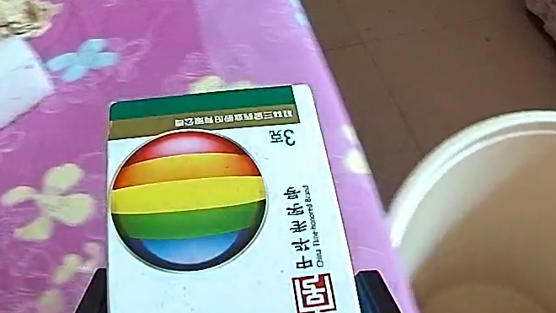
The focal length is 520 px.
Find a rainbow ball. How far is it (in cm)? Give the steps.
Pixel: (188, 198)
Edges: (109, 201), (265, 201)
Apparent span = 265 − 109 = 156 px
Real span ≈ 3.3 cm
Depth = focal length × real span ÷ apparent span = 520 × 3.3 ÷ 156 = 11.0 cm
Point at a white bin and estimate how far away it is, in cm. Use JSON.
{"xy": [534, 217], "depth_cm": 38.1}
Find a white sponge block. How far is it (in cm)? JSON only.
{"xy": [1, 80], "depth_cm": 25.8}
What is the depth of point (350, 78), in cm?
85.3
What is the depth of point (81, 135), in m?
0.262
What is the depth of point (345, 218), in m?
0.211
